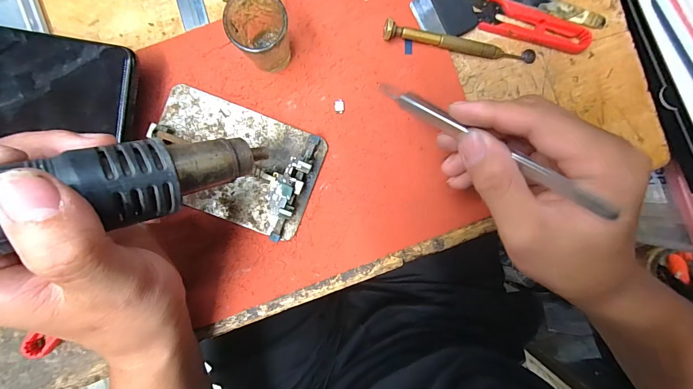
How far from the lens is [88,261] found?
0.12 metres

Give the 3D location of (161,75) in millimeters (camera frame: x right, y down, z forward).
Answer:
(-133, -86, 231)

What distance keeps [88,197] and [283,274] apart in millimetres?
139

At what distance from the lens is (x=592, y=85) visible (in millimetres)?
251

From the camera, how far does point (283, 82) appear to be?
0.776ft

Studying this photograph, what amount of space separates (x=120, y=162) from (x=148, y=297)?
0.06 m

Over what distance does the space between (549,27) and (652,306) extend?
0.655 ft

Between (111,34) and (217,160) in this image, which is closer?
(217,160)

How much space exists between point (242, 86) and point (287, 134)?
0.05 m

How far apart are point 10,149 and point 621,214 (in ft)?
0.87

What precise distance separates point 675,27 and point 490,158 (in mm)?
213

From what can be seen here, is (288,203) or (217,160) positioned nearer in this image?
(217,160)

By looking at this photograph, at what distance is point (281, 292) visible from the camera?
0.24m

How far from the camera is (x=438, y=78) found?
240 millimetres

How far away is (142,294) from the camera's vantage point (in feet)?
0.47

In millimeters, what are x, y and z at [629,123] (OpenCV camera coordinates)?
(222, -56, 252)

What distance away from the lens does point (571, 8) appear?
244 millimetres

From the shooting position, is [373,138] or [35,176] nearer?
[35,176]

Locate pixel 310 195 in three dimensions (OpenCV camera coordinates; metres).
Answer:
(-0.027, 0.001, 0.237)

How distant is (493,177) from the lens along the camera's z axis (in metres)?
0.17

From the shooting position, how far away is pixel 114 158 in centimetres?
13.3

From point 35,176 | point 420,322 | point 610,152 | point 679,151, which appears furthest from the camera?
point 420,322

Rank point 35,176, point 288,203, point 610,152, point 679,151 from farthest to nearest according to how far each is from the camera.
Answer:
point 679,151, point 288,203, point 610,152, point 35,176
